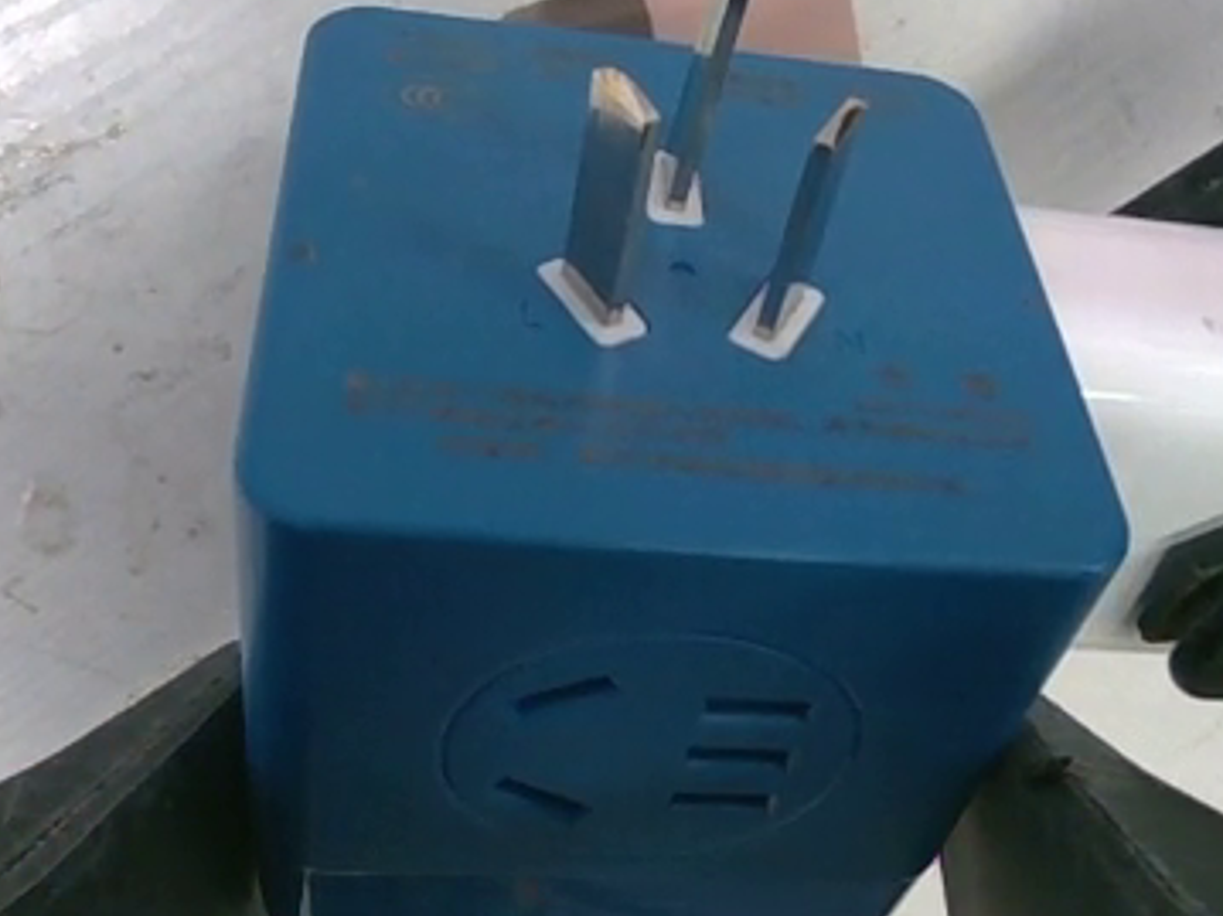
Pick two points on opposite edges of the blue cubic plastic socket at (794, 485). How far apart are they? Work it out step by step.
True span ≈ 5.8 cm
Endpoints: (236, 472), (1114, 493)
Span in pixels = √((1114 − 236)² + (493 − 472)²) = 878 px
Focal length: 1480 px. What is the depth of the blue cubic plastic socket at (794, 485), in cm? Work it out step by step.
Depth = focal length × true span ÷ span in pixels = 1480 × 5.8 ÷ 878 = 9.8 cm
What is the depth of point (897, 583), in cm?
9.6
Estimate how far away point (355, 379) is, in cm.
9.5
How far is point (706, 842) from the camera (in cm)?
11.9
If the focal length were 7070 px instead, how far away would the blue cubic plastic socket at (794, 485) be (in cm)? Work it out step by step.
Depth = focal length × true span ÷ span in pixels = 7070 × 5.8 ÷ 878 = 46.7 cm
